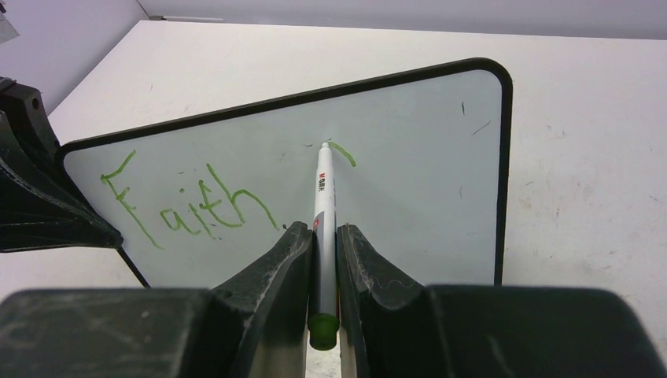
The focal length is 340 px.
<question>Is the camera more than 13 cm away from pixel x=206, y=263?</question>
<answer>yes</answer>
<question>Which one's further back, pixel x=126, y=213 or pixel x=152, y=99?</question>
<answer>pixel x=152, y=99</answer>
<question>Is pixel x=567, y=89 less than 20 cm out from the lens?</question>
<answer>no</answer>
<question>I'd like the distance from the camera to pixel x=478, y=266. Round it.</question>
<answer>25 cm</answer>
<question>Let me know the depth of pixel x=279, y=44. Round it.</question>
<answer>60 cm</answer>
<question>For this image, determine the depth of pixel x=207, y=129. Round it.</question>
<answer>21 cm</answer>
